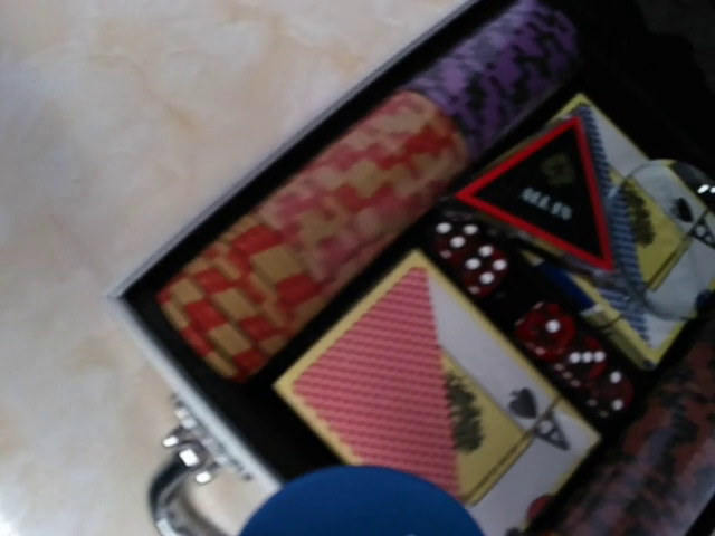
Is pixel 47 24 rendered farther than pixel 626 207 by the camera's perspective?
Yes

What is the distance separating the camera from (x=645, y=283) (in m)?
0.190

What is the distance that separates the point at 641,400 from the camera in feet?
0.608

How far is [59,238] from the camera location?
0.661 feet

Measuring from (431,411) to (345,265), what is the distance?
0.174ft

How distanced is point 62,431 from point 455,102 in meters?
0.177

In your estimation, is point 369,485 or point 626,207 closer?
point 369,485

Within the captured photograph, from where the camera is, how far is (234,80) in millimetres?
226

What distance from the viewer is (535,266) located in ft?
0.655

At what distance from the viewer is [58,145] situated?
0.211 meters

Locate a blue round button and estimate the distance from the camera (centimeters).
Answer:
(358,505), 9.4 centimeters

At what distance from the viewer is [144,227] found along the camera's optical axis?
20.6 cm

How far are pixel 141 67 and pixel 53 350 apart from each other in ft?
0.393

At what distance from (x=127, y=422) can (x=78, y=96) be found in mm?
133

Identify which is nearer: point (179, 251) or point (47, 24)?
point (179, 251)

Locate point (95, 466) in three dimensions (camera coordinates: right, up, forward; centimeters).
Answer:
(-8.9, -6.9, 18.3)

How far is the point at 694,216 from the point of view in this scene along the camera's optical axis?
19.7cm

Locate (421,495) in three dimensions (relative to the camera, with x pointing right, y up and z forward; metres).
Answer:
(0.012, -0.039, 0.094)
